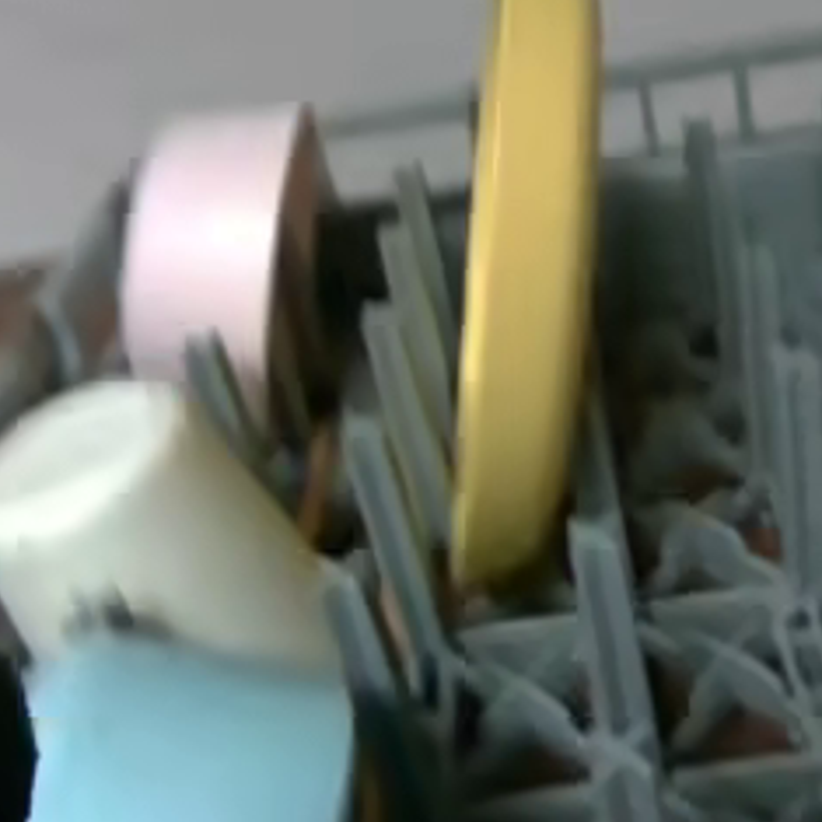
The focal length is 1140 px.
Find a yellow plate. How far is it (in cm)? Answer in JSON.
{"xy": [526, 323], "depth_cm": 22.8}
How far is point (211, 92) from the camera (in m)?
0.596
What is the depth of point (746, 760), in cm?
26.5
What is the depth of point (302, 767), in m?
0.179
